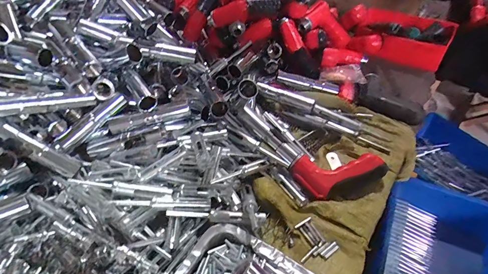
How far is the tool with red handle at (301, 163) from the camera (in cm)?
48.7
